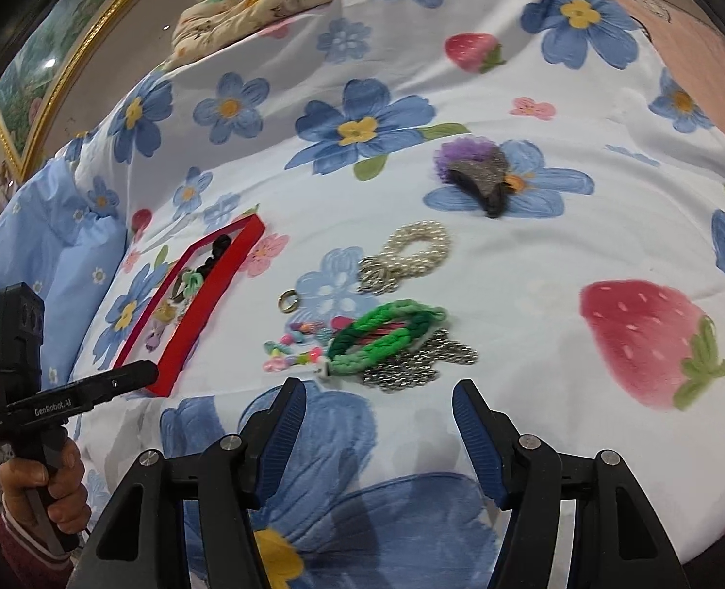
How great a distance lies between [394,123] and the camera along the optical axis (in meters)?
0.466

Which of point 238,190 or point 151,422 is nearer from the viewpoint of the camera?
point 151,422

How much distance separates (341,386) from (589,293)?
0.178 meters

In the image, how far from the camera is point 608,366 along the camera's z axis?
0.396ft

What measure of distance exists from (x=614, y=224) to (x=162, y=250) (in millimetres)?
797

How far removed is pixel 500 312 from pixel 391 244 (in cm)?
12.1

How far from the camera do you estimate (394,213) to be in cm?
30.2

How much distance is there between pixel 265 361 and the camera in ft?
0.783

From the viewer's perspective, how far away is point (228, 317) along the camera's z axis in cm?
31.0

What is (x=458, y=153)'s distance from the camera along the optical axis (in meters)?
0.298

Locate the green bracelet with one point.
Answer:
(385, 335)

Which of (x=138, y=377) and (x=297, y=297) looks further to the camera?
(x=297, y=297)

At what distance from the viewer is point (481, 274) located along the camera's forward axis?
210mm

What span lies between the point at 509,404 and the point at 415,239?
0.170 meters

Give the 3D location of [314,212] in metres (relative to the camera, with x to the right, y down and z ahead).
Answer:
(-0.063, -0.106, 0.374)

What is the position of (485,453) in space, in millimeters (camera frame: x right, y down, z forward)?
(36, 47, 75)

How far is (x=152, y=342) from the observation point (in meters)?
0.359

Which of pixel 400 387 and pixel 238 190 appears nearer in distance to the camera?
pixel 400 387
